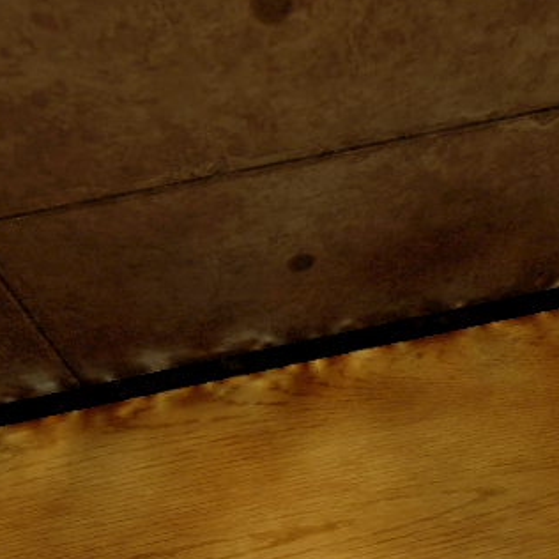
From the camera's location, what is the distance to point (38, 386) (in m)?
1.82

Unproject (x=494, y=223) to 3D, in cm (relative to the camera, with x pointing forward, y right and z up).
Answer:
(159, 60, 16)

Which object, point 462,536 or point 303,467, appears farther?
point 303,467

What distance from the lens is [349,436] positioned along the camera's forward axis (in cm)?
176

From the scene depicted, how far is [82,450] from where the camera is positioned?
1806 mm

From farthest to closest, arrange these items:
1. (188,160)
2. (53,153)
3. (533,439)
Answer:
(533,439) → (188,160) → (53,153)

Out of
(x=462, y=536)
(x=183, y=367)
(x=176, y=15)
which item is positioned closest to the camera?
(x=176, y=15)

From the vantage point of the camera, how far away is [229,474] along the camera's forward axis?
67.8 inches

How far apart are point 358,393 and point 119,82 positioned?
1.21 m

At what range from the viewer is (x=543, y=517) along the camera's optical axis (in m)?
1.59

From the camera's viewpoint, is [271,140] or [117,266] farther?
[117,266]

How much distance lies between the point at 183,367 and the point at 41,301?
55 centimetres

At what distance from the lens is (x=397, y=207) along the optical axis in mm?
1466

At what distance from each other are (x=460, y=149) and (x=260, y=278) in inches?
24.8

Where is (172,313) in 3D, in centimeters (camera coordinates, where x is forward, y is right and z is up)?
(165, -31, -9)

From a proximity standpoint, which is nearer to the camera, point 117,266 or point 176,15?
point 176,15

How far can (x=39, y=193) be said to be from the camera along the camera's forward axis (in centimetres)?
121

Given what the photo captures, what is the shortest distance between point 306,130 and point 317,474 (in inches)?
39.7

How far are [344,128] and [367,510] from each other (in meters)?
1.05

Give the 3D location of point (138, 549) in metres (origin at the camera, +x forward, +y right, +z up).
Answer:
(1.63, -0.39, -0.72)

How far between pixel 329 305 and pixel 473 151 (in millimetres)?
645

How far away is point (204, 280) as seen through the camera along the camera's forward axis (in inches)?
61.2

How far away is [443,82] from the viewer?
117 centimetres
